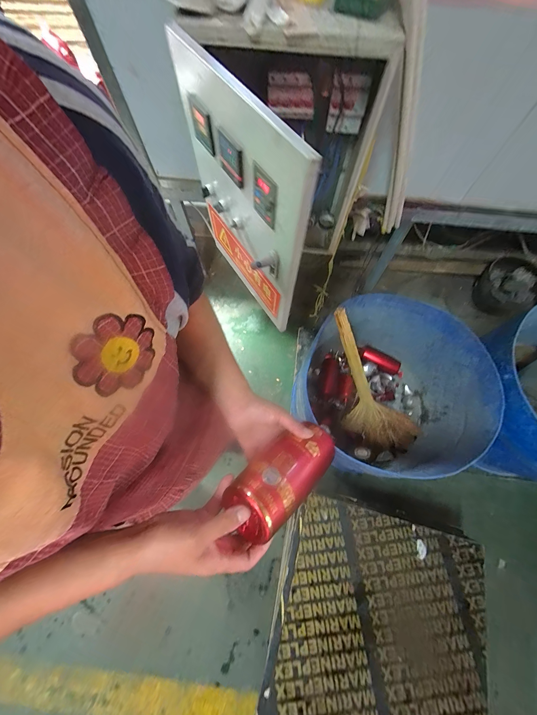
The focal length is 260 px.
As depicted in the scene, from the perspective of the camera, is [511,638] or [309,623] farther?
[511,638]

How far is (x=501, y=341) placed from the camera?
0.865 metres

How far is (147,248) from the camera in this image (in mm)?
179

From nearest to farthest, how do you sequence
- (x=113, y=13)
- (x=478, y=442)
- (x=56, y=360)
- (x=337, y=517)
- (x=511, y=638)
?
1. (x=56, y=360)
2. (x=113, y=13)
3. (x=478, y=442)
4. (x=337, y=517)
5. (x=511, y=638)

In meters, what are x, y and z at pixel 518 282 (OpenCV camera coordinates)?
(1.269, -0.383, 1.315)

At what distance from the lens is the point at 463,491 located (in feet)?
3.881

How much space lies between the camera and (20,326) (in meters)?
0.138

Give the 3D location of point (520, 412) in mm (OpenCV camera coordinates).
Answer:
(732, 159, 752)

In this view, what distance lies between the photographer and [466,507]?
3.795 feet

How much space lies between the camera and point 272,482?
30.5 cm

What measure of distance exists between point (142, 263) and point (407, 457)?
3.792 feet

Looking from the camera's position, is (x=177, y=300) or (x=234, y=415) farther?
(x=234, y=415)

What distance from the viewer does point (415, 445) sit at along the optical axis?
3.420 ft

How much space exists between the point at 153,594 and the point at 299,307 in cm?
143.3

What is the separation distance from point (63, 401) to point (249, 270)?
623mm

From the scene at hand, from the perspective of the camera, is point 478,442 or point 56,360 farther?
point 478,442

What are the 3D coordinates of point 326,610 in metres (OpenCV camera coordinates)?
(0.179, 0.787, 0.803)

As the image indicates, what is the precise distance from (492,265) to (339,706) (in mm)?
1894

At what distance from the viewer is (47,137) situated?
0.126 metres

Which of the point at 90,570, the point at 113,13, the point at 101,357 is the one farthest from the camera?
the point at 113,13

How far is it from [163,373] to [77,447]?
0.091 metres

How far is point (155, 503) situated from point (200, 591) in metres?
0.982

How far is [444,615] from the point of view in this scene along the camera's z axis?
2.621ft
